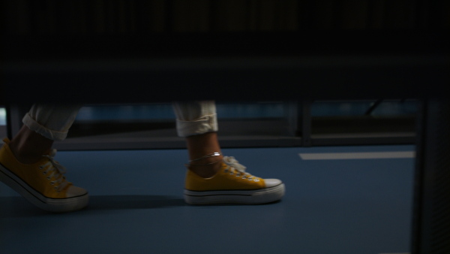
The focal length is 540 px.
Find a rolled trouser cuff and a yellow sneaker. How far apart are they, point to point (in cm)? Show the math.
Rolled trouser cuff: pixel (43, 129), depth ≈ 138.9 cm
Yellow sneaker: pixel (232, 186), depth ≈ 150.4 cm
Offset in the image plane ≈ 51.3 cm
Depth offset = 150.4 - 138.9 = 11.5 cm
Distance = sqrt(offset in the image plane^2 + depth offset^2) = sqrt(51.3^2 + 11.5^2) = 52.6 cm
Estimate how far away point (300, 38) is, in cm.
78.9
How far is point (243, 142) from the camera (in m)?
2.191
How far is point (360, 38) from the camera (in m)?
0.787
